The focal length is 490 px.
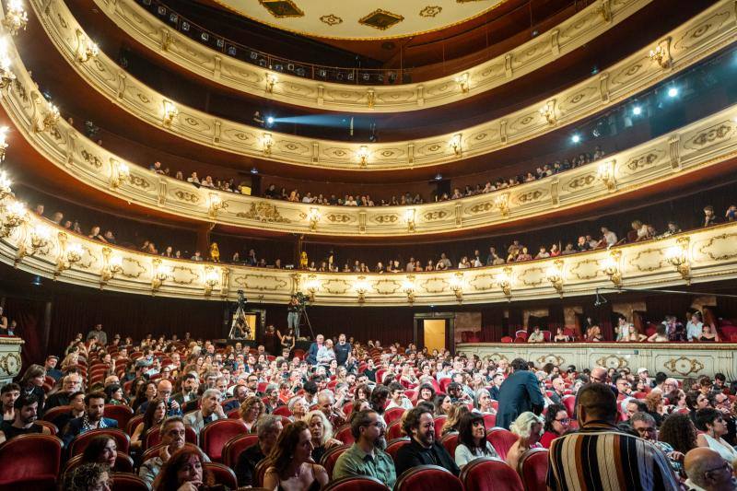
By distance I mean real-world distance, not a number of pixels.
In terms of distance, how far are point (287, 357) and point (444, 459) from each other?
37.0ft

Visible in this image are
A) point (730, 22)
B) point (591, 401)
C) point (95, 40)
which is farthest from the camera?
point (95, 40)

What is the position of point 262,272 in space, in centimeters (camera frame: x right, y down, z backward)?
(-394, 99, -1806)

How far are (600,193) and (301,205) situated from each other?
10.6m

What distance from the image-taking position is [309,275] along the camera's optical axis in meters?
18.7

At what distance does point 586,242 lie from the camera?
15.2 metres

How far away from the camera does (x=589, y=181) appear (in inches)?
587

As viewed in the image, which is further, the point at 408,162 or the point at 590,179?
the point at 408,162

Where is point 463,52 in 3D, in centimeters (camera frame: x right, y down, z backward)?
(412, -832, -2108)

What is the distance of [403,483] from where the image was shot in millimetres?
2861

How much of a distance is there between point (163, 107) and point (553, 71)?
13436 mm

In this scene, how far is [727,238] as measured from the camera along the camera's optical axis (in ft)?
36.0

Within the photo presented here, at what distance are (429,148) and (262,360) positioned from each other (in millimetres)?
11561

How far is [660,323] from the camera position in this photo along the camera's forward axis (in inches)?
512

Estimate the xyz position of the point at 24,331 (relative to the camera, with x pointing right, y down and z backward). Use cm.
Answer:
(-903, 225, -1280)

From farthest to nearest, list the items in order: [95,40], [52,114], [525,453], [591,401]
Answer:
[95,40] > [52,114] > [525,453] > [591,401]

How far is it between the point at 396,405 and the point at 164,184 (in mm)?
12759

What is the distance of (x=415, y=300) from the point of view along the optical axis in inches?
731

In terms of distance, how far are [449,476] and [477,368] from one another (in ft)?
28.2

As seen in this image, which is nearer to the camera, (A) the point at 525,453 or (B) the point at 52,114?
(A) the point at 525,453

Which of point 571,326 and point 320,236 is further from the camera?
point 320,236

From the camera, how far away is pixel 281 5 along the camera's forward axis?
18.5 metres

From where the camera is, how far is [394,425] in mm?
5129
